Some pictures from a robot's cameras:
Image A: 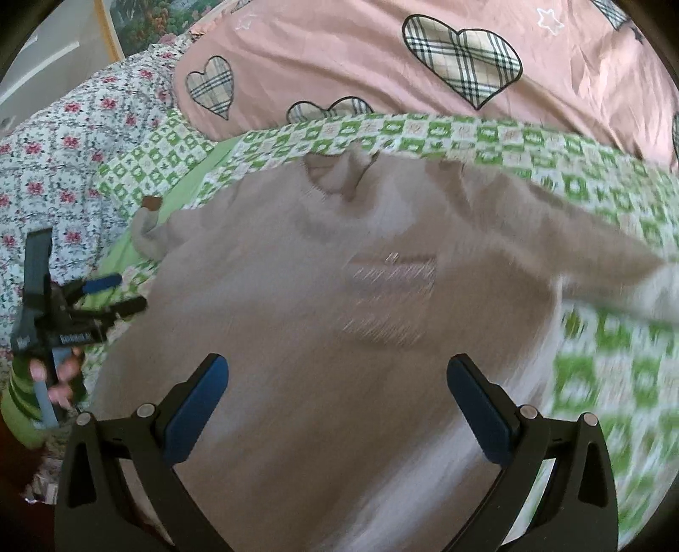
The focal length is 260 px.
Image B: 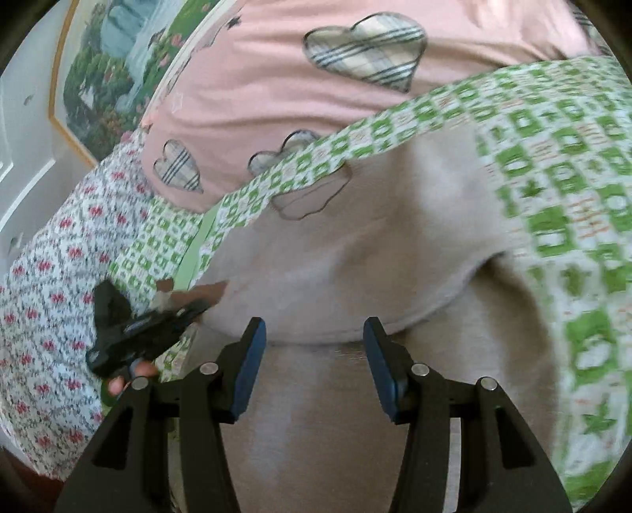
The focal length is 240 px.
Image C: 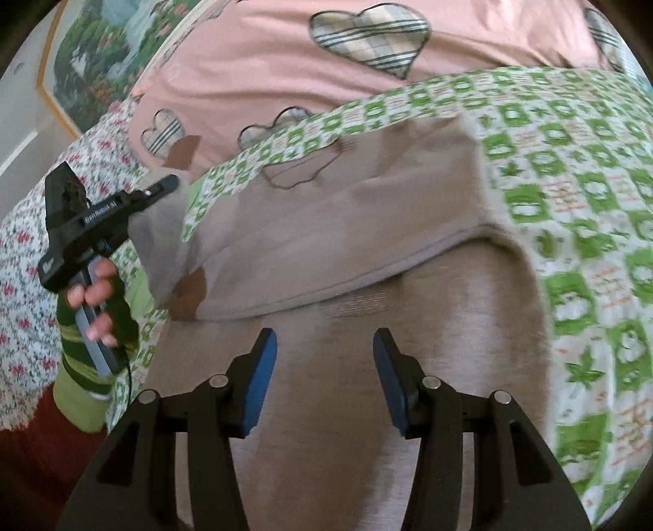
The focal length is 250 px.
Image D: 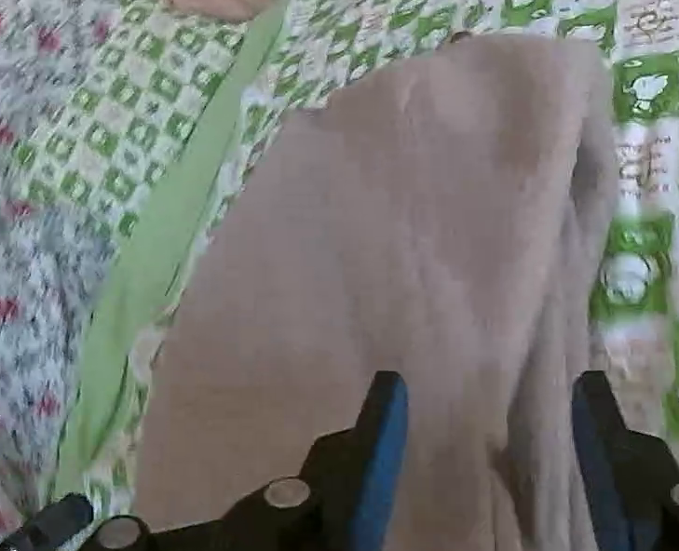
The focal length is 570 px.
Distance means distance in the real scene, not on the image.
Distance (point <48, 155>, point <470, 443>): 74.5 centimeters
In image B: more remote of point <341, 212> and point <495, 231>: point <341, 212>
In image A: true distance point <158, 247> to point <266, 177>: 25.8 centimeters
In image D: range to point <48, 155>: 71.0 centimeters
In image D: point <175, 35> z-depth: 73.4 centimeters
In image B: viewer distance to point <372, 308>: 19.2 centimeters
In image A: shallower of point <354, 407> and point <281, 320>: point <354, 407>
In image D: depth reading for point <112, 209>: 73.1 centimeters
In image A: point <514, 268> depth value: 17.0 centimeters
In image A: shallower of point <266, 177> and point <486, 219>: point <486, 219>
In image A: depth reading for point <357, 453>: 13.7 centimeters
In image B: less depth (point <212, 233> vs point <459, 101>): point <459, 101>
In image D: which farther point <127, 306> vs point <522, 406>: point <127, 306>
